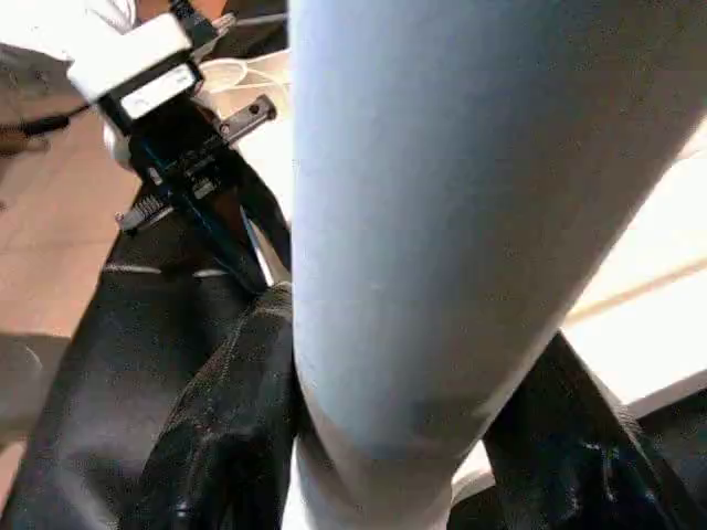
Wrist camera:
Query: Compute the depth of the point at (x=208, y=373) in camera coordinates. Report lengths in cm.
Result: about 7.3 centimetres
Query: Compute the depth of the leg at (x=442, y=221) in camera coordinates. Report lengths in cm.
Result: about 4.5 centimetres
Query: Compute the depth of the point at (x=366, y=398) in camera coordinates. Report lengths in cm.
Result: about 6.9 centimetres
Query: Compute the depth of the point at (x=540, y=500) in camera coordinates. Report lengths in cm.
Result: about 7.0 centimetres
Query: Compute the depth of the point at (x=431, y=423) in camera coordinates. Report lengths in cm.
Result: about 7.2 centimetres
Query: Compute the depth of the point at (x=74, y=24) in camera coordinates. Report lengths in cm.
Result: about 25.7 centimetres
